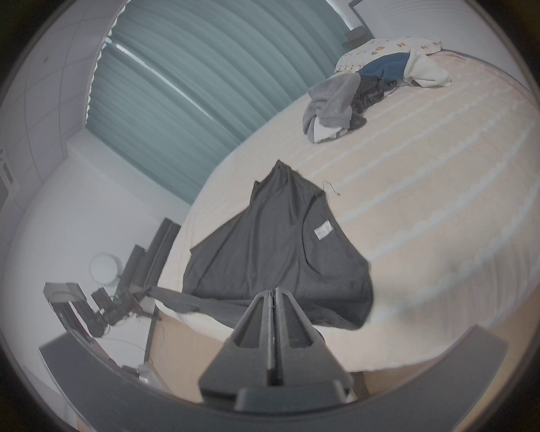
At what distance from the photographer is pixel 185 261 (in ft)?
2.048

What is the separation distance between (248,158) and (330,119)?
1.896 ft

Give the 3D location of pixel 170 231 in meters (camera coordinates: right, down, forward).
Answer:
(-1.639, 0.248, 2.139)

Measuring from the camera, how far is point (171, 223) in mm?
2213

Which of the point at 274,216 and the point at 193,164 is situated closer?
the point at 274,216

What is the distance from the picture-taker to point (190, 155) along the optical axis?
177.6cm

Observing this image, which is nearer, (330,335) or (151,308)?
(330,335)

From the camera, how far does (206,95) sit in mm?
1186

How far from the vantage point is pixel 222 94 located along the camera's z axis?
1189mm

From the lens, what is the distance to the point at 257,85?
1.121 metres

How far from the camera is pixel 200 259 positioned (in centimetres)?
49.8

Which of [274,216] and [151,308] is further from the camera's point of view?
[151,308]

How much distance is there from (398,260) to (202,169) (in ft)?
7.484

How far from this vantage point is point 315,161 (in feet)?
1.190

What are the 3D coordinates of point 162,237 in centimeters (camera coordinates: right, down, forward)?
(-172.7, 34.0, 201.2)

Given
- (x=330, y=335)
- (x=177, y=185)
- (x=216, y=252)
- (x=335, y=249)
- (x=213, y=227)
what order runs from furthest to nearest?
(x=177, y=185) > (x=213, y=227) > (x=216, y=252) > (x=335, y=249) > (x=330, y=335)

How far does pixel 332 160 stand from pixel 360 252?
23.2 cm

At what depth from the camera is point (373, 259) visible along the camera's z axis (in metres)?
0.165

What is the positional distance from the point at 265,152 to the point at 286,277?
0.598 meters

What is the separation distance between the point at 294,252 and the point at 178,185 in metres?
2.608

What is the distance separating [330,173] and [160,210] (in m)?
2.706

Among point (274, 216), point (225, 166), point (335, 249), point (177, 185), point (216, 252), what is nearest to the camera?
point (335, 249)

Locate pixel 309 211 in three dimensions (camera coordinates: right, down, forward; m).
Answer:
(0.080, -0.010, 0.285)
